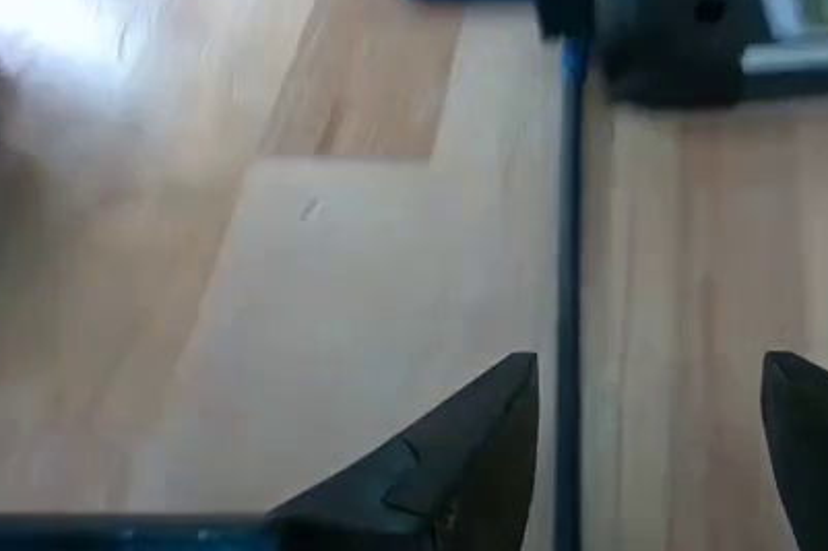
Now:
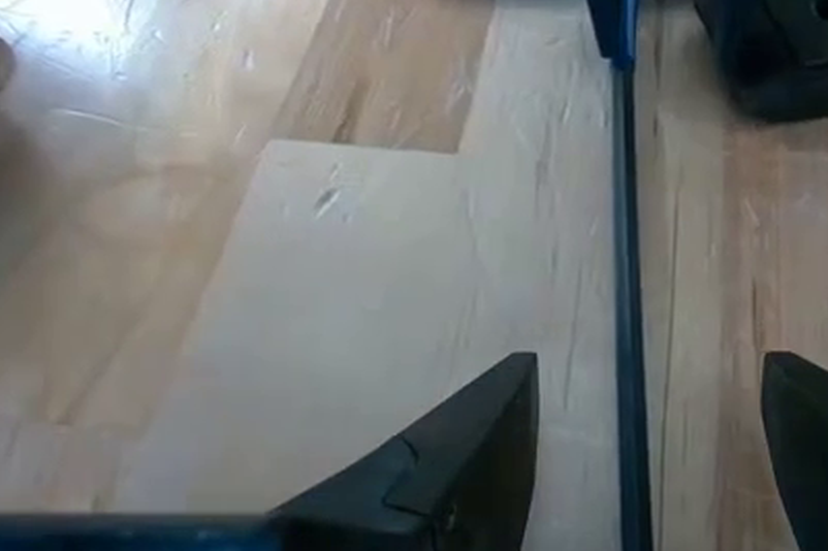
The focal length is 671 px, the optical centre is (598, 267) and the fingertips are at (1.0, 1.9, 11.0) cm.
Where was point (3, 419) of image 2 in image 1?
[20, 429]
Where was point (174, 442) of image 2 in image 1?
[177, 446]
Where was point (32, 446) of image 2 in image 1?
[48, 454]
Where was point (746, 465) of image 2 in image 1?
[698, 447]
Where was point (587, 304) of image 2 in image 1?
[551, 300]
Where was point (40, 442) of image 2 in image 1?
[55, 450]
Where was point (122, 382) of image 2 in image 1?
[129, 391]
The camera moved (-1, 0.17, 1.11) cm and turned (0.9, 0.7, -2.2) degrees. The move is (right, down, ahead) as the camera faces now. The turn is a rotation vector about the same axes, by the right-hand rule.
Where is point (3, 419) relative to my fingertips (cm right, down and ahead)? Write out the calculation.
Match in image 1: (20, 429)
Lens distortion: small
Corrected for the turn = (20, 429) rotated by (-0.9, -0.7, 2.2) degrees = (-3, 419)
Disparity in x = -3 - 3 = -6 px, too small to triangulate
Depth by eye ≈ 12.1 cm
Right of the camera ≈ -10.9 cm
Down from the camera ≈ 2.8 cm
From the fingertips = (right, down, depth) - fingertips = (-10.9, 2.8, 12.1) - (1.0, 1.9, 11.0) = (-11.9, 0.9, 1.1) cm
Is that point where the fingertips would close? no
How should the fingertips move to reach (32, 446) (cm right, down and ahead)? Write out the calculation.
Match in image 1: (48, 454)
Lens distortion: small
Corrected for the turn = (48, 454) rotated by (-0.9, -0.7, 2.2) degrees = (25, 446)
Disparity in x = 25 - 32 = -7 px, too small to triangulate
Depth by eye ≈ 11.9 cm
Right of the camera ≈ -10.2 cm
Down from the camera ≈ 3.2 cm
From the fingertips = (right, down, depth) - fingertips = (-10.2, 3.2, 11.9) - (1.0, 1.9, 11.0) = (-11.2, 1.3, 0.9) cm
Is that point where the fingertips would close? no
